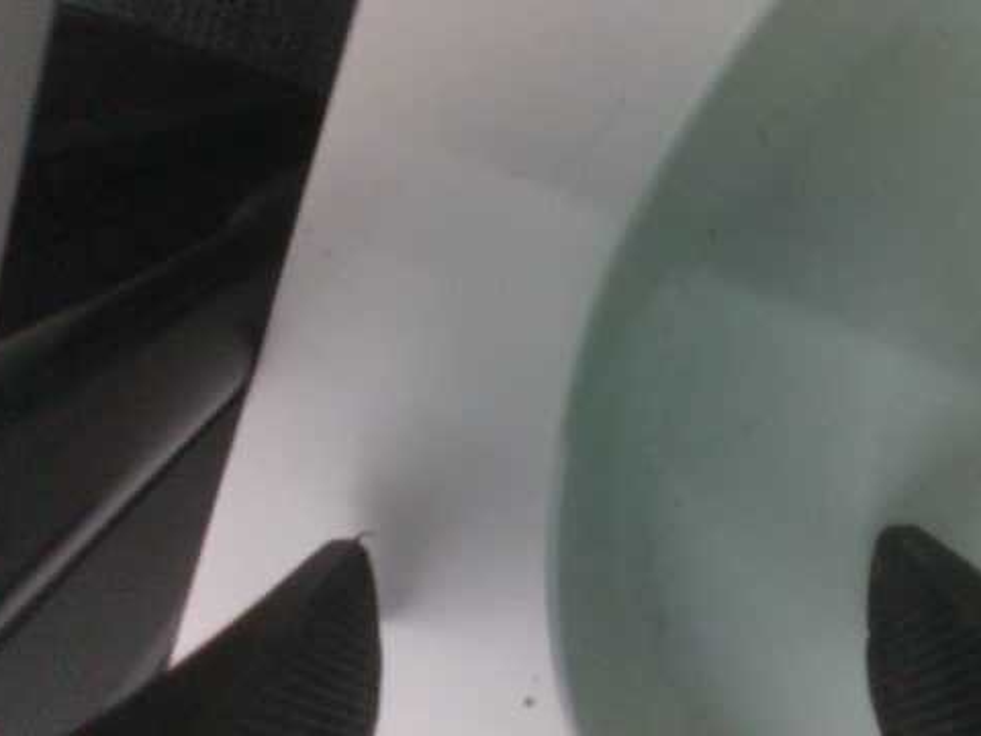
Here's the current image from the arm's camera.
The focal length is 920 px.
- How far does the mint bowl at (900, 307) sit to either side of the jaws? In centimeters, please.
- Approximately 3.5 centimeters right.
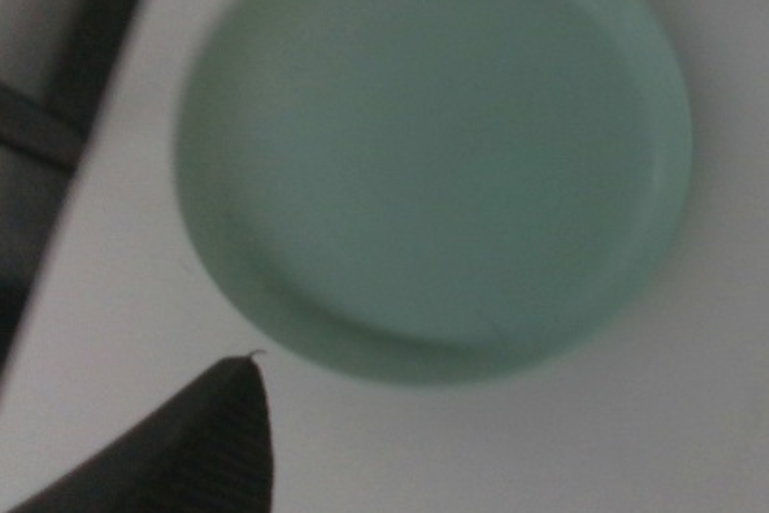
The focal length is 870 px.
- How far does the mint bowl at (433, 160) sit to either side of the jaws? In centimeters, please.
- Approximately 3.2 centimeters left.
